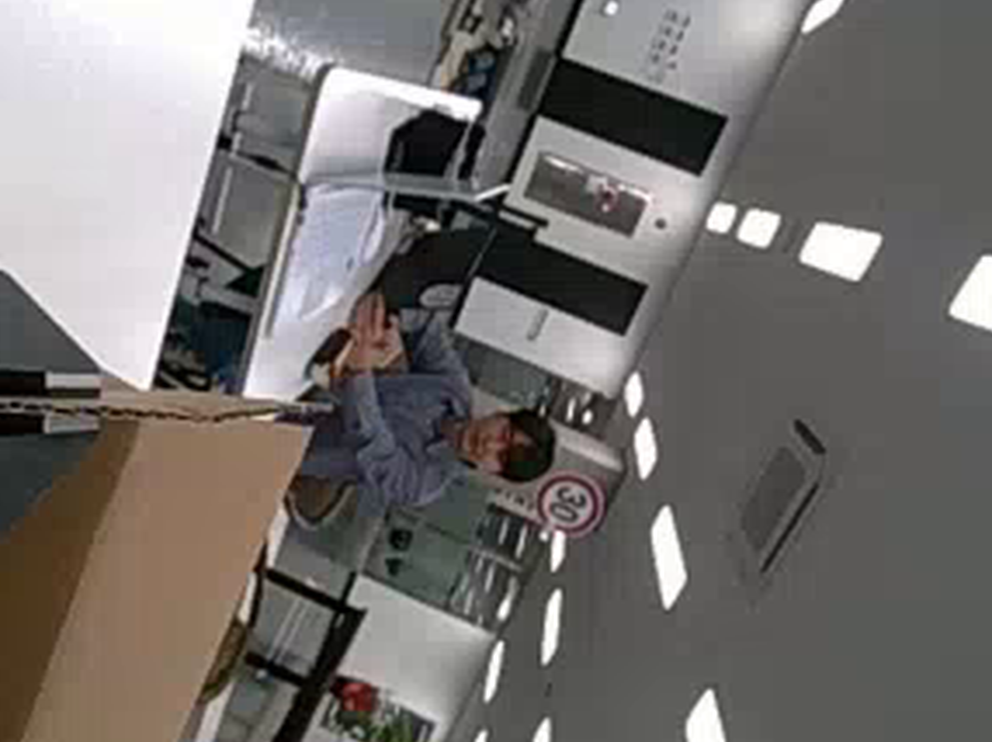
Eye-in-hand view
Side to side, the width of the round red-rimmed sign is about 0.41 m.
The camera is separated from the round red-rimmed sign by 4.96 m.
